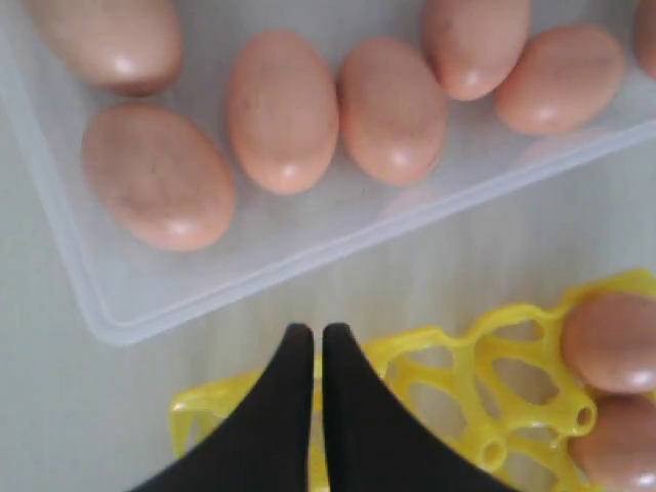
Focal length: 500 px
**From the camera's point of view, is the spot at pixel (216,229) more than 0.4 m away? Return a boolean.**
false

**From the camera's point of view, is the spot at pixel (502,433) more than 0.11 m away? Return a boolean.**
true

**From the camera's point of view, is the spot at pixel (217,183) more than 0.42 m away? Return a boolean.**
false

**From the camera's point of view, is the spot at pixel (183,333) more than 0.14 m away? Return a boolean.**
true

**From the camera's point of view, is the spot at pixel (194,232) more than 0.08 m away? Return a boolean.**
true

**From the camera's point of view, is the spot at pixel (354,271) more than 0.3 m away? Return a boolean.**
false

